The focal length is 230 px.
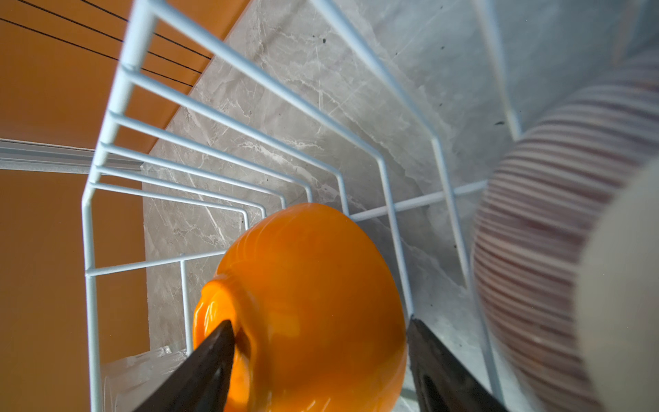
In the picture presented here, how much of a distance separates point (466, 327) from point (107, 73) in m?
0.503

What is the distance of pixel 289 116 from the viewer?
0.195 metres

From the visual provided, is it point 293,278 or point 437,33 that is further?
point 437,33

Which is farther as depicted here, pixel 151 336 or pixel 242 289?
pixel 151 336

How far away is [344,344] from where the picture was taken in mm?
87

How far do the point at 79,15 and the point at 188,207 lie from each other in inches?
9.25

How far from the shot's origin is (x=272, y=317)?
0.085 m

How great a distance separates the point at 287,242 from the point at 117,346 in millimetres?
654

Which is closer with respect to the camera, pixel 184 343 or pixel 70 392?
pixel 184 343

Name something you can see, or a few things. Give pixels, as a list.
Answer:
- white ribbed bowl [534, 232]
- white wire dish rack [107, 143]
- orange bowl [313, 285]

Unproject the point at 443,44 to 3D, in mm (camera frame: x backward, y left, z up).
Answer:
(-116, -62, 73)

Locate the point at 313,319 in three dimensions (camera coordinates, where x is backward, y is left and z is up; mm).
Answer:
(-86, 3, -42)

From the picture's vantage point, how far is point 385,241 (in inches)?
5.30

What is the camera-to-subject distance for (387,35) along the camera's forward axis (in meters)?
0.137

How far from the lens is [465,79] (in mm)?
110

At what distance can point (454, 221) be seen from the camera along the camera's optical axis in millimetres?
110

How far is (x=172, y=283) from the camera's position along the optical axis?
400 mm

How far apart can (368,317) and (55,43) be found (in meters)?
0.456
